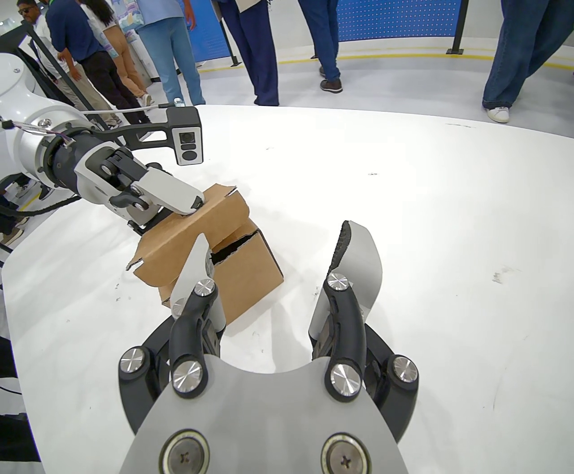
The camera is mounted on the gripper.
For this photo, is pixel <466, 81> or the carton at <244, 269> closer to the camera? The carton at <244, 269>
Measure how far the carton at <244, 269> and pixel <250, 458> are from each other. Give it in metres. About 0.13 m
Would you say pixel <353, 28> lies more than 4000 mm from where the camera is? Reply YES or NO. NO
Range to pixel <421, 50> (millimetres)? About 1872 mm
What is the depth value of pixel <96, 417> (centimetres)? About 18 cm
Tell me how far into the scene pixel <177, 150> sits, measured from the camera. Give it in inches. About 10 in
